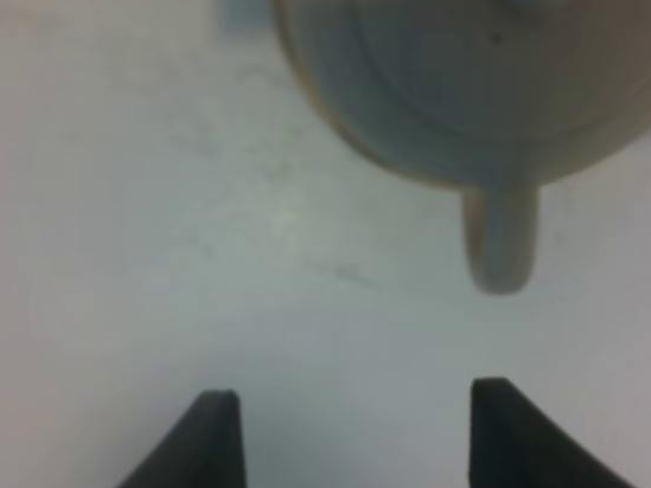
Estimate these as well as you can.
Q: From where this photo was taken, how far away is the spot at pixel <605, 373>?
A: 0.224 meters
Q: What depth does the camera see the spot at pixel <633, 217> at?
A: 0.204 meters
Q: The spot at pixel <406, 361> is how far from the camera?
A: 0.230 meters
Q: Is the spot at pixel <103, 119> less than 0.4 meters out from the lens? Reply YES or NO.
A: YES
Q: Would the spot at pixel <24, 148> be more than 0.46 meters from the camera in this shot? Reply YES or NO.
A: NO
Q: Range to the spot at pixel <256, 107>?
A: 0.203 meters
